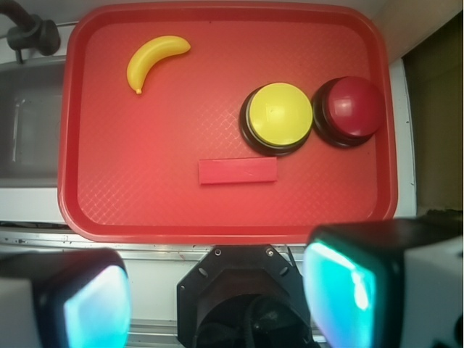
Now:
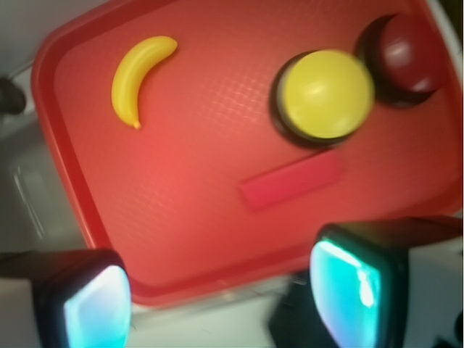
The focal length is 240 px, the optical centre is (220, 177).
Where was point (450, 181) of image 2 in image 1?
[364, 215]
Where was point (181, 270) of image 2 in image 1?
[127, 218]
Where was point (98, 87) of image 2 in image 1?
[121, 57]
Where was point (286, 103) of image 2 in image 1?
[251, 110]
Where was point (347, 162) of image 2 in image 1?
[285, 173]
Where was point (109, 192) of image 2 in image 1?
[95, 135]
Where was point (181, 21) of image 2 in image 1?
[199, 34]
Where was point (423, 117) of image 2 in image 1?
[352, 158]
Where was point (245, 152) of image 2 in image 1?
[211, 140]
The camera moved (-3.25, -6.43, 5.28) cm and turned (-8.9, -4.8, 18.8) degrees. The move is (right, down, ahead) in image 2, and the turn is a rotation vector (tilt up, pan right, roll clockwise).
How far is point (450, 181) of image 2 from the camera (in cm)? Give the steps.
In image 1: (364, 215)
Lens distortion: too large to triangulate
Depth ≈ 22.1 cm
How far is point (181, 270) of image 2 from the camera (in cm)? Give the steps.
In image 1: (127, 218)
Lens distortion: small
Without the rotation = (127, 218) rotated by (8.9, 4.8, -18.8) degrees = (162, 204)
Parallax in y = 204 − 270 = -66 px
Pixels from centre = 204 − 177 = 27 px
Depth = (focal length × move down − pixels from centre × move ahead) ÷ parallax = (240 × (-6.43) − 27 × 5.28) ÷ (-66) = (-1543.2 − 142.56) ÷ (-66) = -1685.76 ÷ (-66) = 25.5 cm
